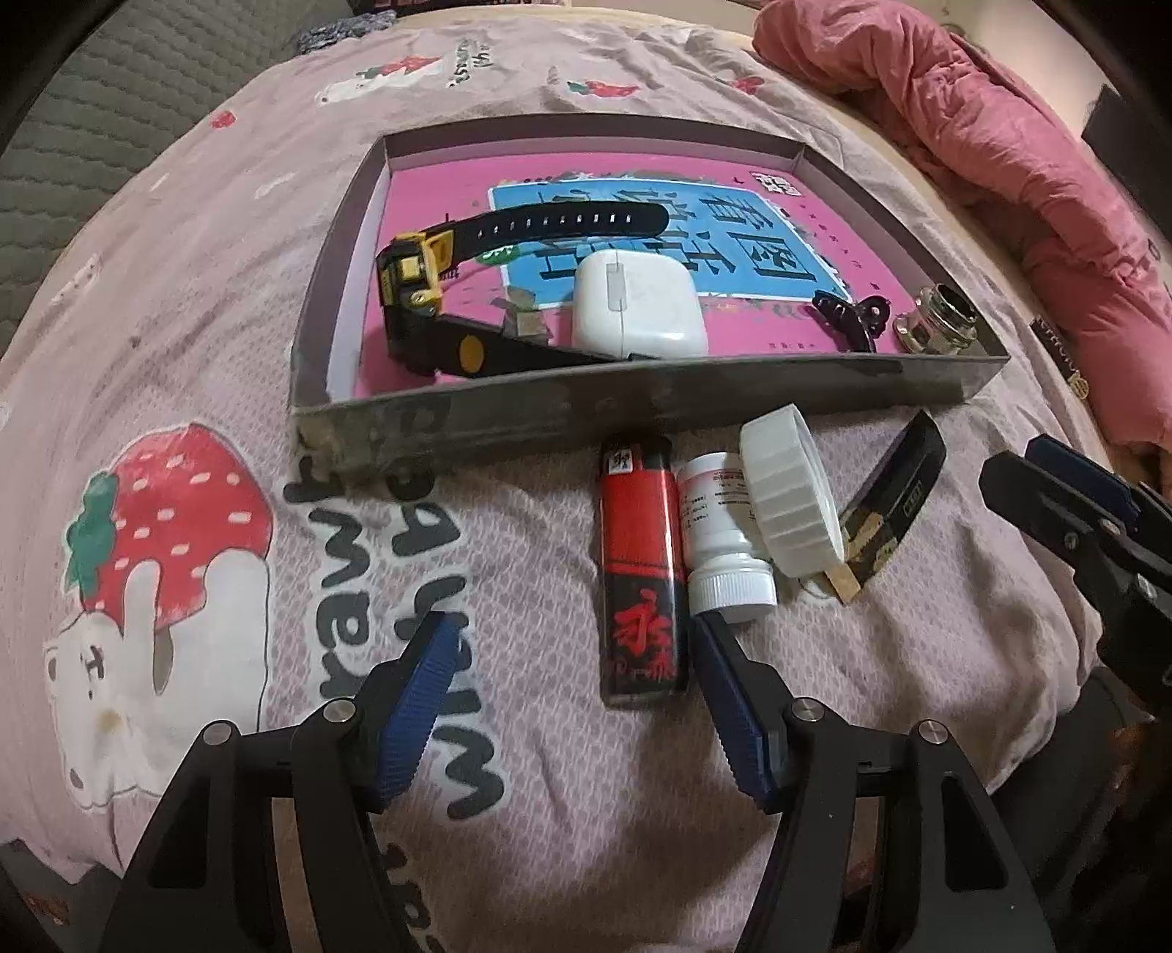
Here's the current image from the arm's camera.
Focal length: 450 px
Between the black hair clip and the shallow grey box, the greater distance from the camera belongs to the black hair clip.
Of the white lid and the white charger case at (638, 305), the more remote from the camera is the white charger case.
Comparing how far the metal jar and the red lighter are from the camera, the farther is the metal jar.
